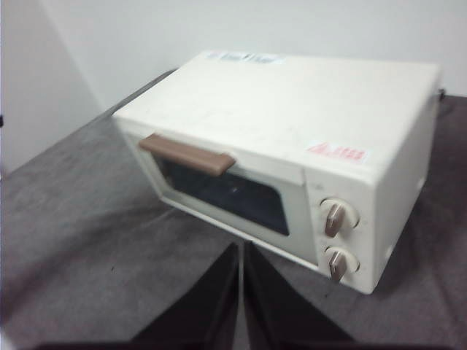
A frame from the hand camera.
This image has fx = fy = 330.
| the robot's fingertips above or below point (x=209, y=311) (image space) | Above. |
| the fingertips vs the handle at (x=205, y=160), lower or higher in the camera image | Lower. |
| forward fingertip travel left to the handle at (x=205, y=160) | 22.3 cm. |
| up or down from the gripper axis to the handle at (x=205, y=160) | Down. |
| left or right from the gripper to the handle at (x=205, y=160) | Left. |
